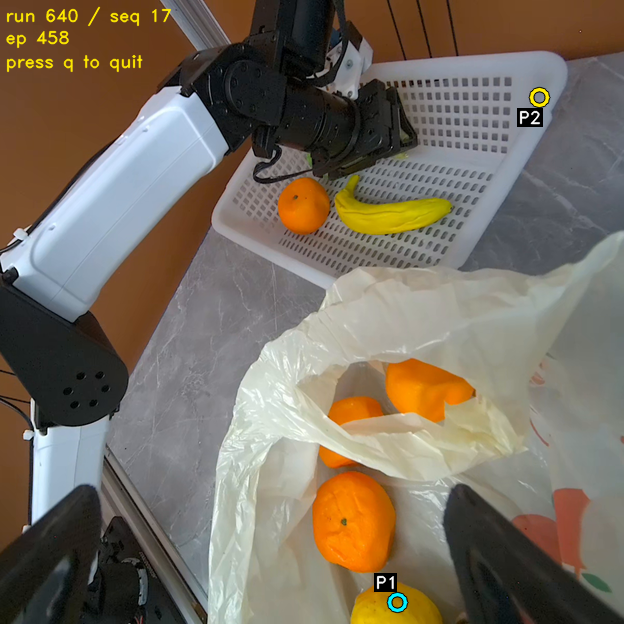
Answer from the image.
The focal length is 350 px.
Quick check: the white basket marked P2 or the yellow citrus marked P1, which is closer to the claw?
The yellow citrus
